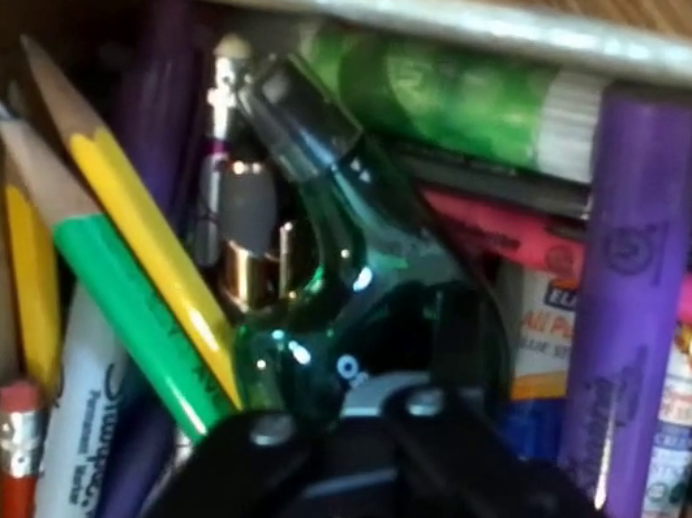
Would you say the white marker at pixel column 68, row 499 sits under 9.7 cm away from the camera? No.
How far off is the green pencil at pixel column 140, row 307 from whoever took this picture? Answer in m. 0.166 m.
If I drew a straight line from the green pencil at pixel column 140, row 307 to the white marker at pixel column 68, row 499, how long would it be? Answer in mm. 47 mm.
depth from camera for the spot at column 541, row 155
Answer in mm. 162 mm.
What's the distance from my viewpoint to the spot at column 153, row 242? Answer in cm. 16.6 cm.
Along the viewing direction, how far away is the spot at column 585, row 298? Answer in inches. 6.3 in.
